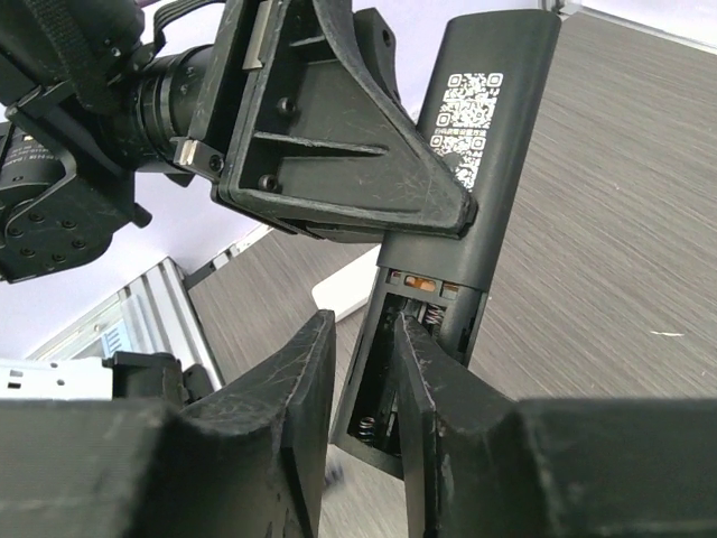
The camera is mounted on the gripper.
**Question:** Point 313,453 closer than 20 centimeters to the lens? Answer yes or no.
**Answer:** Yes.

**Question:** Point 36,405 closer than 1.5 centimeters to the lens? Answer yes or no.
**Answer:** No.

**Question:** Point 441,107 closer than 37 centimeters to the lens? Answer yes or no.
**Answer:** Yes.

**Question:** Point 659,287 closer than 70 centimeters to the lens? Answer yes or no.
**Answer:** Yes.

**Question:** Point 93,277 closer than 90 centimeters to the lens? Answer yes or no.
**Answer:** Yes.

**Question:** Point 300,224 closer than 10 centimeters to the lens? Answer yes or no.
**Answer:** No.

